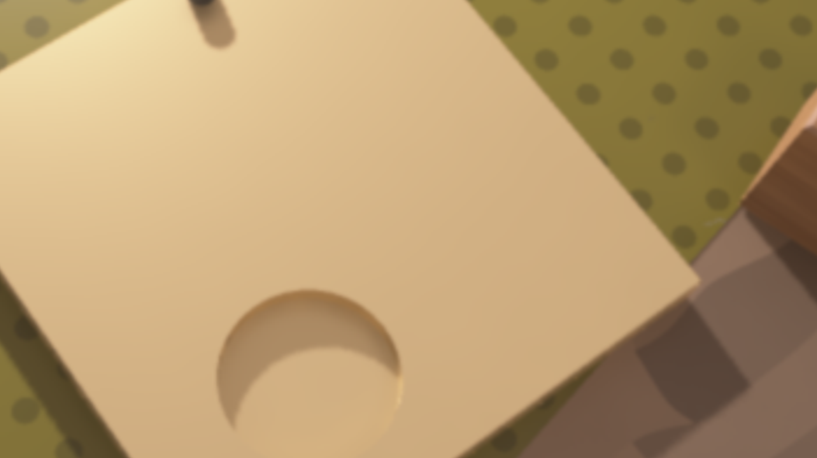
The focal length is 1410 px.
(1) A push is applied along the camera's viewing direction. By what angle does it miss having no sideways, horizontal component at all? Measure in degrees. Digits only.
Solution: 23
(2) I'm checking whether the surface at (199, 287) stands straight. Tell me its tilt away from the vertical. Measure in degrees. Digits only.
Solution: 90
